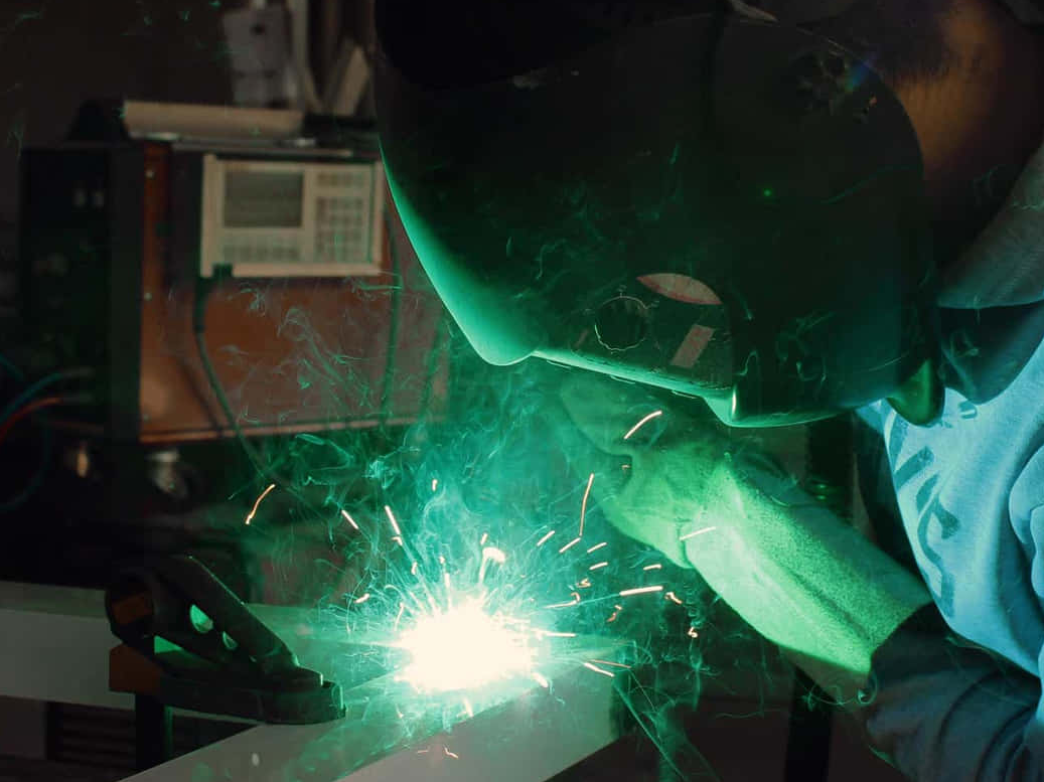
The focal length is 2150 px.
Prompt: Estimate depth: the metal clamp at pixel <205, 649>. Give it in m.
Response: 1.501 m

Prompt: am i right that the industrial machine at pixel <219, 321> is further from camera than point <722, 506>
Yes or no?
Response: Yes

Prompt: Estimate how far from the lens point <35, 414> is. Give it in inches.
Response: 110.9 in

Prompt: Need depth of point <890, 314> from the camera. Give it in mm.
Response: 1427 mm

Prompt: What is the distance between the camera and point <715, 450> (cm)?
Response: 169.7 cm

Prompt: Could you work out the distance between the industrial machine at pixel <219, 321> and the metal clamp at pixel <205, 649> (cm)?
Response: 143.0 cm

